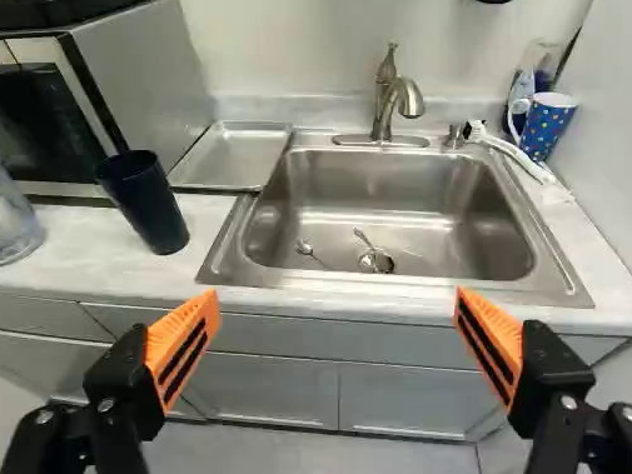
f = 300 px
Please estimate how far the sink at <386, 203> lies from the dark tumbler at <144, 203>. (in centimeters)
=> 57.2 cm
I'd like to know the distance between the metal tray at <229, 156> and the spot at pixel <371, 170>. (in centimeters)
=> 35.2 cm
For this image, determine the depth of the dark tumbler at <144, 203>. (in centimeters)
=> 43.4 cm
